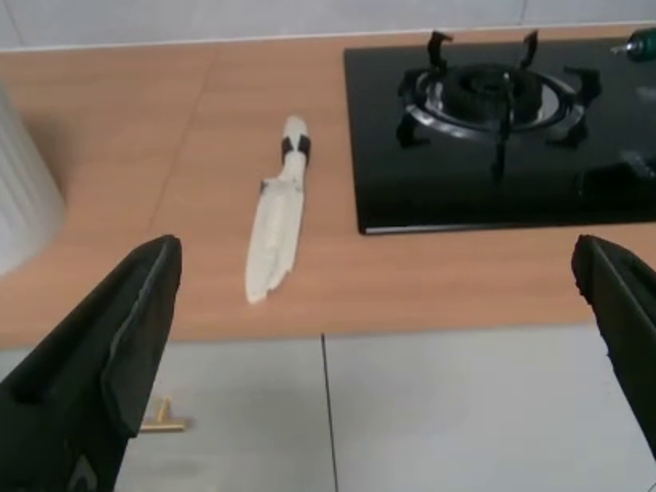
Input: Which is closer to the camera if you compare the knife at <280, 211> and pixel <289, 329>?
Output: Pixel <289, 329> is closer to the camera.
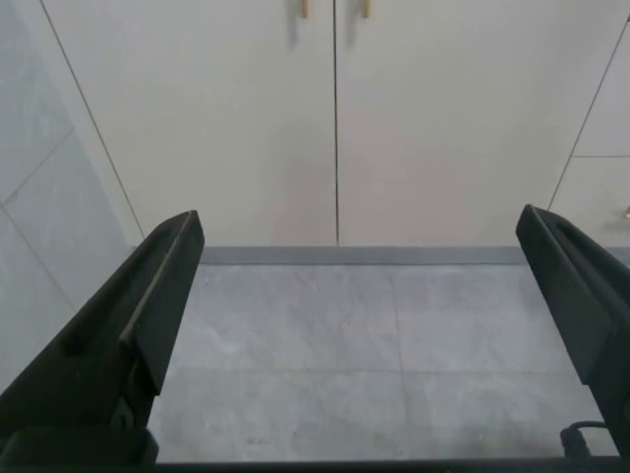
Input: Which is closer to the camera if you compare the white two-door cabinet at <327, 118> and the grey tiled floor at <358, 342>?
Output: The white two-door cabinet is closer to the camera.
